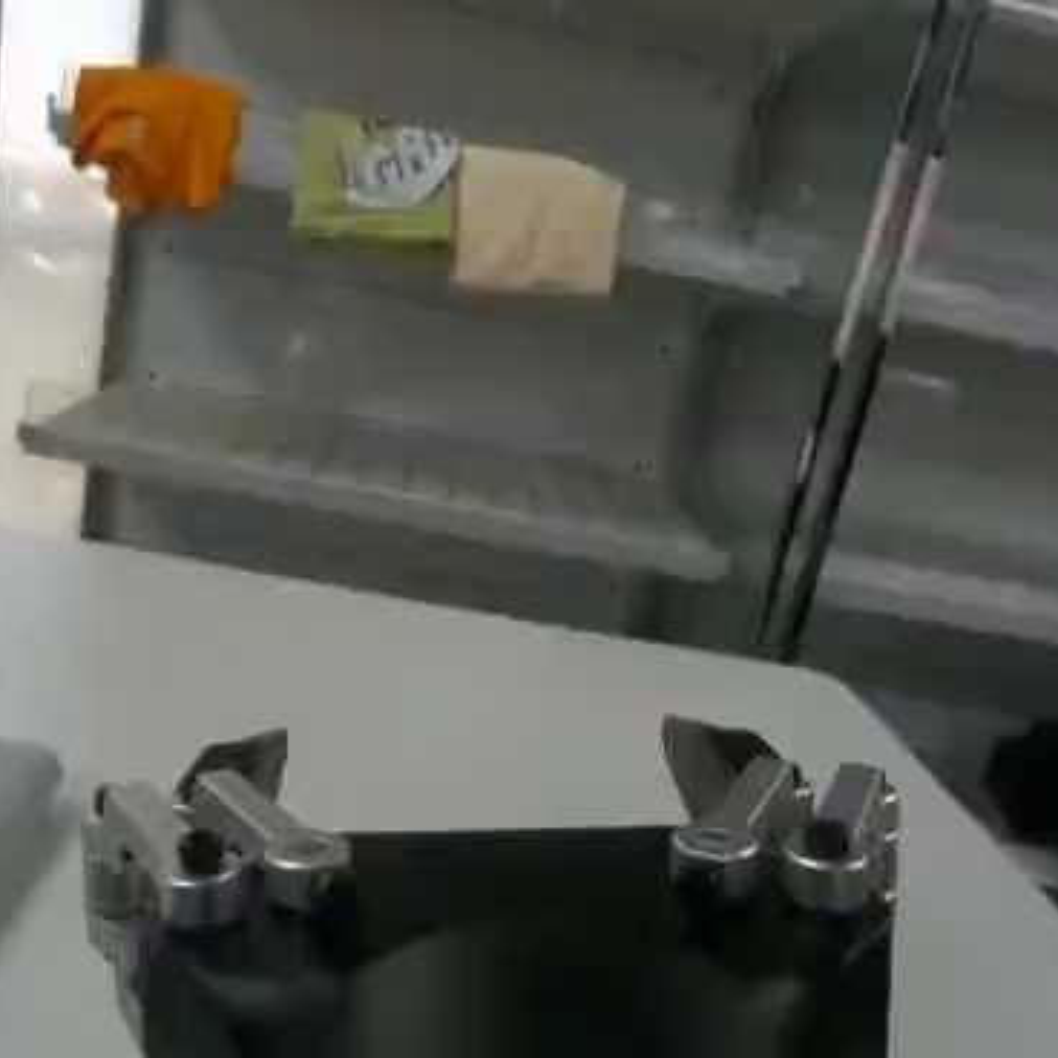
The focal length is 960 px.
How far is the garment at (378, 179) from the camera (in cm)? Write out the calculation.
Real size: about 17.9 cm
Edge pixels: (298, 173), (453, 185)
Size in pixels = sqrt((453 - 298)^2 + (185 - 173)^2) = 155 px
Depth = focal length * real size / size in pixels = 960 * 17.9 / 155 = 110.9 cm
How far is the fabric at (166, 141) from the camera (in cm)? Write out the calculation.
Real size: about 19.0 cm
Edge pixels: (69, 135), (233, 146)
Size in pixels = sqrt((233 - 69)^2 + (146 - 135)^2) = 164 px
Depth = focal length * real size / size in pixels = 960 * 19.0 / 164 = 111.2 cm
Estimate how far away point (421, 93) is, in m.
1.45
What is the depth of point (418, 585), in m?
1.59
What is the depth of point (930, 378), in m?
1.52
